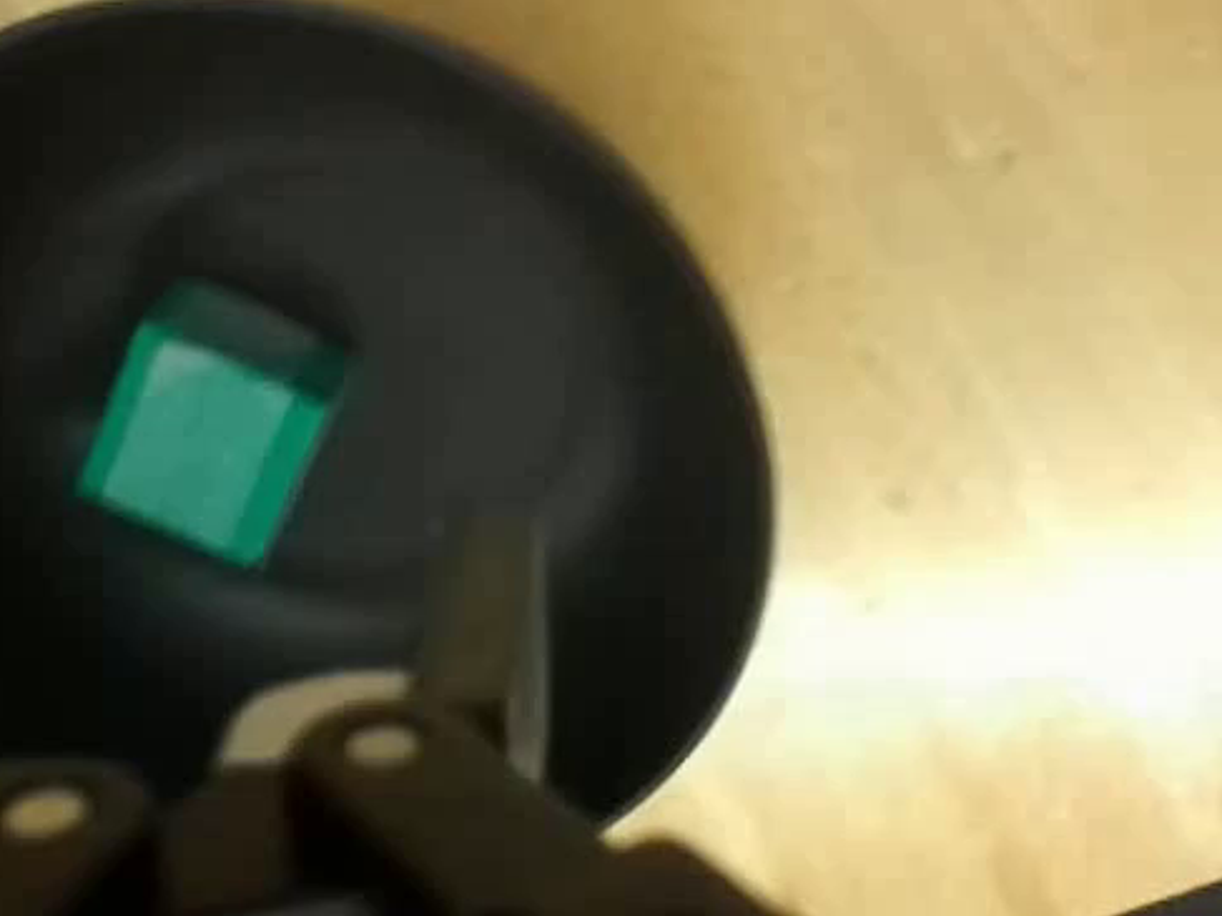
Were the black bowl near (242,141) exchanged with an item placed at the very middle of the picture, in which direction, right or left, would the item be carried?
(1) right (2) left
2

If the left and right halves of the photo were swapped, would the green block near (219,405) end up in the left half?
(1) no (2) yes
1

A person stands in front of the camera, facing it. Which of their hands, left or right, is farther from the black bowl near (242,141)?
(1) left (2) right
1

